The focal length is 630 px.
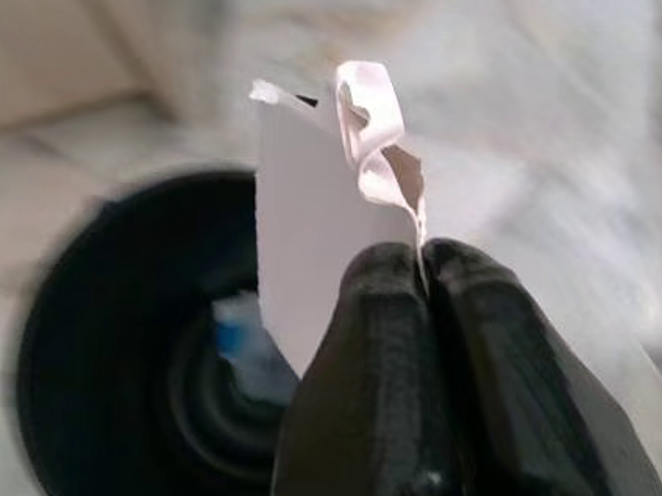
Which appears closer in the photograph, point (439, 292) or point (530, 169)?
point (439, 292)

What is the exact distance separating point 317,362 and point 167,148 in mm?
818

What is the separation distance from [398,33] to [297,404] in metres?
0.836

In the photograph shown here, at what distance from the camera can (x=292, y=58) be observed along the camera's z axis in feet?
2.776

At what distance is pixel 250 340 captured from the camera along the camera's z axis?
0.743 m

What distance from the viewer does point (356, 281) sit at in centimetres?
7.9

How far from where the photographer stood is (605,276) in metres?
0.751

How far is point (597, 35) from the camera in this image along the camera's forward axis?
825 millimetres

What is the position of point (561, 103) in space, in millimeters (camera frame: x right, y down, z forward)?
(297, -186, 810)

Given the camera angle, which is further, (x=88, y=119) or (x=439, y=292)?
(x=88, y=119)

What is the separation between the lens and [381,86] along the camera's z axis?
0.381 ft

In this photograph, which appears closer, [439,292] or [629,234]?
[439,292]

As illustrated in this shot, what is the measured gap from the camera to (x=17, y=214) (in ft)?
2.758

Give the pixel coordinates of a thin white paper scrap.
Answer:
[317,216]

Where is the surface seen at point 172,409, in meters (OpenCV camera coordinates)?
(-0.170, 0.173, 0.691)

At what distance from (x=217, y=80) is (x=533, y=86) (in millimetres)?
417

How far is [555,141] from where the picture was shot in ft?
2.625

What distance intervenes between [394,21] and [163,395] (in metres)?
0.555
